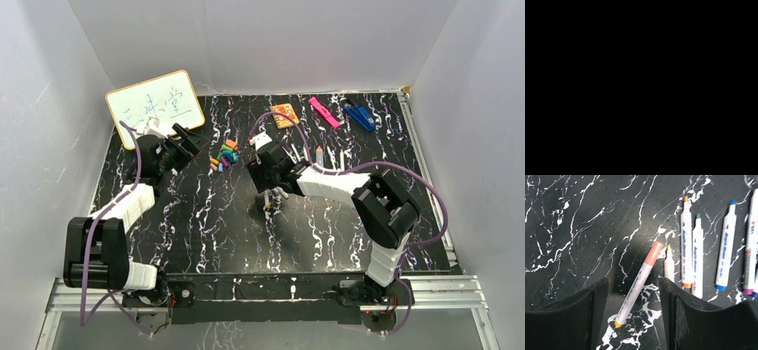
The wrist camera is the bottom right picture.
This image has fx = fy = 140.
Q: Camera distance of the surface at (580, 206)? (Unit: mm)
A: Maybe 179 mm.
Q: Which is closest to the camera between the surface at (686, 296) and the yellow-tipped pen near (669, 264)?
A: That would be the surface at (686, 296).
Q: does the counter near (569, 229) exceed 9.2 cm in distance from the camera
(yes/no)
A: Yes.
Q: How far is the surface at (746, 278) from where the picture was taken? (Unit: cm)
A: Maybe 18.0 cm.
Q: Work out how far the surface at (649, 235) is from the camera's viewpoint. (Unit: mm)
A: Estimated at 183 mm.
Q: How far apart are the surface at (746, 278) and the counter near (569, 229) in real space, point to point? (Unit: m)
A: 0.235 m or so.
